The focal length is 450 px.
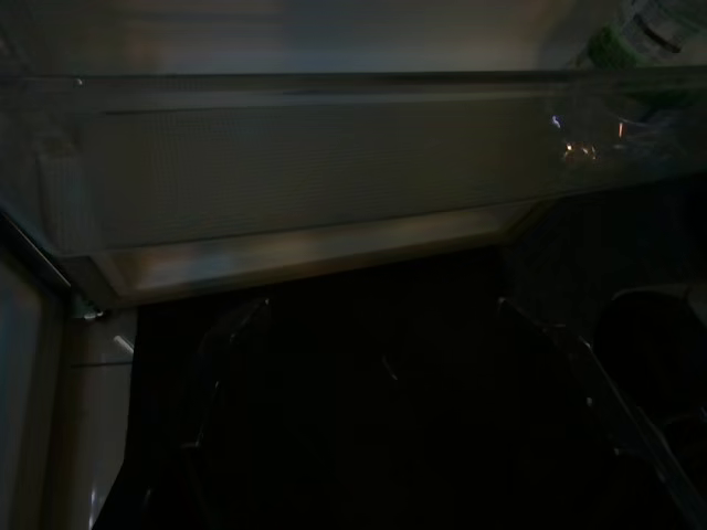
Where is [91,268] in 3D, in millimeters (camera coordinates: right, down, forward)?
(-267, 6, 449)

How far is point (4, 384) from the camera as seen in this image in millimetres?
398

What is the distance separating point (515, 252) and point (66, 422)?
584mm

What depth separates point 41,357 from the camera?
17.81 inches

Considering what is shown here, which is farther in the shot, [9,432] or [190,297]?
[190,297]

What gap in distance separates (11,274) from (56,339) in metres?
0.094

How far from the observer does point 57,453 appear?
0.433m

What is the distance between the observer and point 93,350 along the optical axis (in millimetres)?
492

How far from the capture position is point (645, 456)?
2.58 inches

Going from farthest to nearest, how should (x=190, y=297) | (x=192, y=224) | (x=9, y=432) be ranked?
(x=190, y=297), (x=9, y=432), (x=192, y=224)

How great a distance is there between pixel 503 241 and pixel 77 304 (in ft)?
1.806

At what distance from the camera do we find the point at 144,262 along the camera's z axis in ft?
1.628

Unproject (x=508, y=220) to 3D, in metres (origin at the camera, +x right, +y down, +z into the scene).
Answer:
(0.211, -0.059, 0.628)

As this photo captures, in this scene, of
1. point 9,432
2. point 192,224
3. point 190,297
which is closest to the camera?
point 192,224

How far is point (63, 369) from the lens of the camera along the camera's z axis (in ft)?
1.560

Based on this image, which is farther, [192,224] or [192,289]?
[192,289]

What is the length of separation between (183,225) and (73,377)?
1.100ft

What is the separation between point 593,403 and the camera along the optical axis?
0.241ft

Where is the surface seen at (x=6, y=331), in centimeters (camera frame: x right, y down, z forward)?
(-32.2, 6.4, 40.9)

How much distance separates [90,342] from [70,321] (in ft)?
0.116

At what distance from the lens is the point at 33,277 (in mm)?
460

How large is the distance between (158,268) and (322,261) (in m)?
0.192
